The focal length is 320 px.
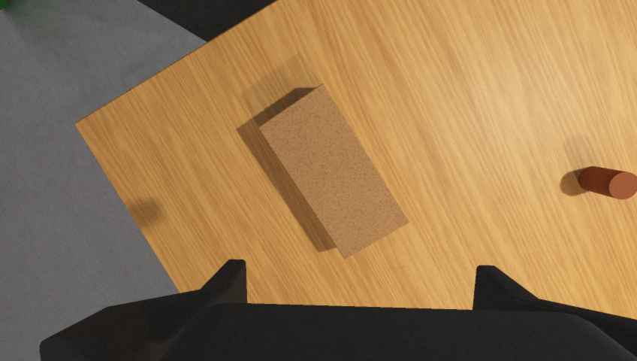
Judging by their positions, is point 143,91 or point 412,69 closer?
point 412,69

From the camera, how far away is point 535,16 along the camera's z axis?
1.059 ft

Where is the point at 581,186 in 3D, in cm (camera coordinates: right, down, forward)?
(28.9, 0.7, 35.0)

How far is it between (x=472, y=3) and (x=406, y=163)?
0.575ft

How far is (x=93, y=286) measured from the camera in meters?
1.42

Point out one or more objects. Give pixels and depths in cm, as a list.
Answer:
- box (333, 172): 32.6 cm
- cylinder (608, 182): 31.0 cm

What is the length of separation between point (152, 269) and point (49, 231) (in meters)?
0.48

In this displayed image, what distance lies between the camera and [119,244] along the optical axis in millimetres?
1375

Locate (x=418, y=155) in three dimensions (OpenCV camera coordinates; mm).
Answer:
(112, -28, 356)

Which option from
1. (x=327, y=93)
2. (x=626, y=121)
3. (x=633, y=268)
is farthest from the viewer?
(x=633, y=268)

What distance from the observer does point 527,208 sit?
0.36 m

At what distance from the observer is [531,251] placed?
0.37 meters

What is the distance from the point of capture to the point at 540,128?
13.47 inches

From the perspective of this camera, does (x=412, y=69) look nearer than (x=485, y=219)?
Yes

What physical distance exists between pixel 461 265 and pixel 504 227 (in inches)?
2.55

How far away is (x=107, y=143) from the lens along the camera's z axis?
378 millimetres

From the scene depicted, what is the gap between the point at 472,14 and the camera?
0.33 m

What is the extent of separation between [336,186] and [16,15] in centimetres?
161.9
